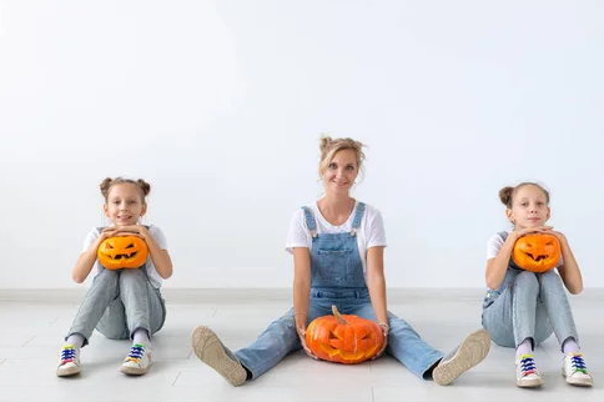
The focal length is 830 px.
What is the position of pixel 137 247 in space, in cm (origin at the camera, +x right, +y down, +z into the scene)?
(-58, 16, 295)

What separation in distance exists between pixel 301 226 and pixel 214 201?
3.31 feet

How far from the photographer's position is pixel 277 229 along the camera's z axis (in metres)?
4.04

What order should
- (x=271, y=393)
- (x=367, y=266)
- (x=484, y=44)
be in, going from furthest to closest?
(x=484, y=44) > (x=367, y=266) > (x=271, y=393)

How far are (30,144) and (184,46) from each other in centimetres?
87

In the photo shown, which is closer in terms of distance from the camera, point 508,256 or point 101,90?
point 508,256

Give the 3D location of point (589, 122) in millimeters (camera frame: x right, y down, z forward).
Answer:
(1372, -372, 3944)

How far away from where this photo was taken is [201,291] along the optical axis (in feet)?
13.4

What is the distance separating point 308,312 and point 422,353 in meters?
0.55

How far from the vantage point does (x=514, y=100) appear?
395cm

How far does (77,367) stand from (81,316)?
0.71 feet

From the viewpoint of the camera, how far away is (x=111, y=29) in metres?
3.99

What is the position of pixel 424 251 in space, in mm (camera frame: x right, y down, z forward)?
(599, 246, 4040)

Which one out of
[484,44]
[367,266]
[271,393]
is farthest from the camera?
[484,44]

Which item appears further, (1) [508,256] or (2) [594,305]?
(2) [594,305]

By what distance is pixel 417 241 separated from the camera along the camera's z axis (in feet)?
13.2

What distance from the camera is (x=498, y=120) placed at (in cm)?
396

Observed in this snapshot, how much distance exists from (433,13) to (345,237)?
1405mm

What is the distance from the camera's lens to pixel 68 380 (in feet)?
8.78

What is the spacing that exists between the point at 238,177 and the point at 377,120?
72 centimetres

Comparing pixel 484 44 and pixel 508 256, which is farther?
pixel 484 44

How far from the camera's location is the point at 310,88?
3.97 meters

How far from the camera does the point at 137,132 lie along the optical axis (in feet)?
13.2
